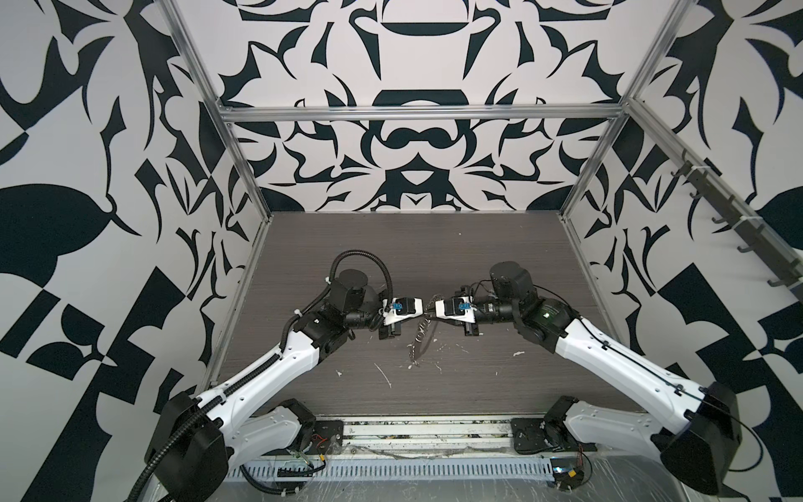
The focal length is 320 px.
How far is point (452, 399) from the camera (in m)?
0.814
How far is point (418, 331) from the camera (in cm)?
71.1
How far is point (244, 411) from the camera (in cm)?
45.3
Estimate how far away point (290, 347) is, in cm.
52.7
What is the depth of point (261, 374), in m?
0.474
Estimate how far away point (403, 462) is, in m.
0.727
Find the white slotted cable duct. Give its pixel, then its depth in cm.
(395, 469), 71.7 cm
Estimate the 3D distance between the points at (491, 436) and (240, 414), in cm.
59.3
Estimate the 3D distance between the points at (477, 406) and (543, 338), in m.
0.369
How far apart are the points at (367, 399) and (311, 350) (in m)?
0.369
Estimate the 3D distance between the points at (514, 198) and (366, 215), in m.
0.577
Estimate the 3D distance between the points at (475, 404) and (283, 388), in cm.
50.9
